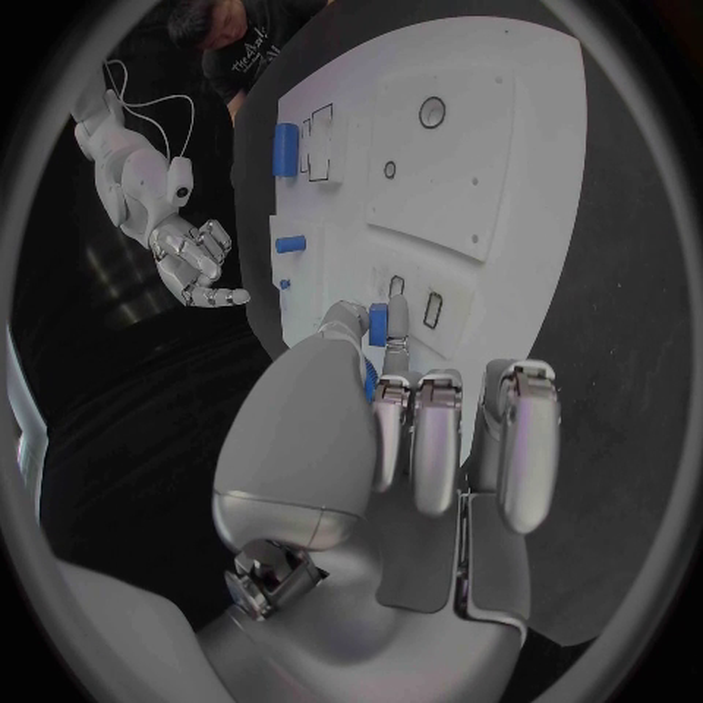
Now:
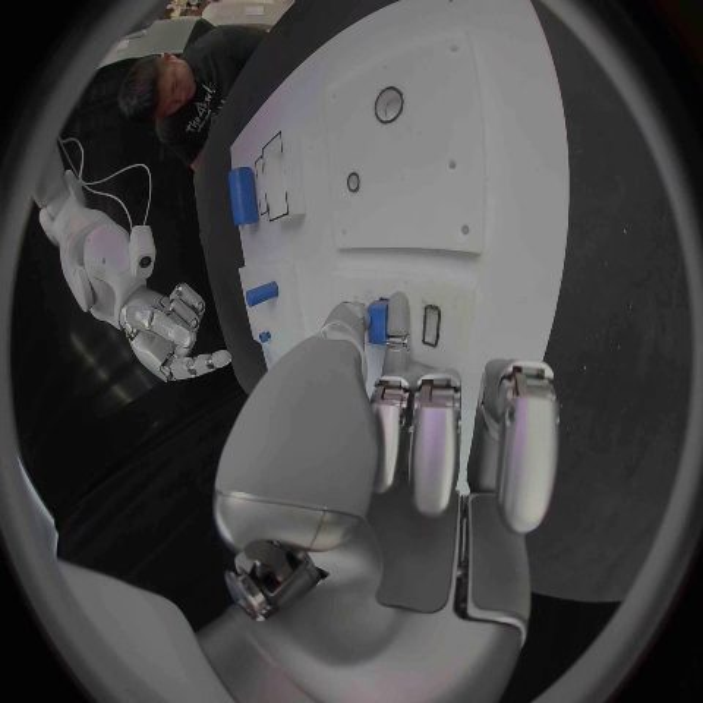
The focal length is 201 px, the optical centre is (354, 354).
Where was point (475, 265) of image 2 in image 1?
[478, 271]
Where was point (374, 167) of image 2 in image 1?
[409, 163]
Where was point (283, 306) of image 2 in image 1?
[308, 260]
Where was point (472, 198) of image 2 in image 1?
[486, 214]
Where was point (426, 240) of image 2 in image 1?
[442, 238]
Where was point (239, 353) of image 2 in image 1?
[255, 295]
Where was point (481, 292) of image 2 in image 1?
[480, 295]
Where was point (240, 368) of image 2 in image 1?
[254, 310]
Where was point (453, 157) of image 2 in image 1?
[477, 175]
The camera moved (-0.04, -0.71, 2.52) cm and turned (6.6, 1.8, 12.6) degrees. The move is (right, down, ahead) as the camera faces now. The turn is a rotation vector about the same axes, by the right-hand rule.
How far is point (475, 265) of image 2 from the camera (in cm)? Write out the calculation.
Match in image 1: (478, 271)
Lens distortion: too large to triangulate
Depth ≈ 10.8 cm
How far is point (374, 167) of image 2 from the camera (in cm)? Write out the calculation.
Match in image 1: (409, 163)
Lens distortion: too large to triangulate
Depth ≈ 11.5 cm
